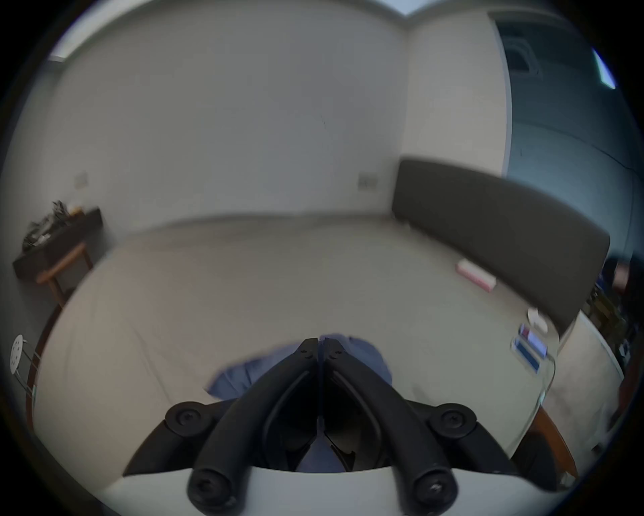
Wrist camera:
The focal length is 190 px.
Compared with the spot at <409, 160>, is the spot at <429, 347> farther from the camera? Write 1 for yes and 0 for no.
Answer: 0
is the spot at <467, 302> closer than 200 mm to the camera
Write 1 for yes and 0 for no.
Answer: 0
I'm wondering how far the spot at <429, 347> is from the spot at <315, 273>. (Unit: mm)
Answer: Around 414 mm.
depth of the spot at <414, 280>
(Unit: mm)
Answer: Maybe 645 mm.
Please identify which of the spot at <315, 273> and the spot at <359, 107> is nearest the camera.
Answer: The spot at <315, 273>, I think.
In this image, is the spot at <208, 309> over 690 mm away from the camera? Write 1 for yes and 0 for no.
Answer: 0
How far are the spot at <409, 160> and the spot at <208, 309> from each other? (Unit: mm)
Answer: About 1517 mm apart.
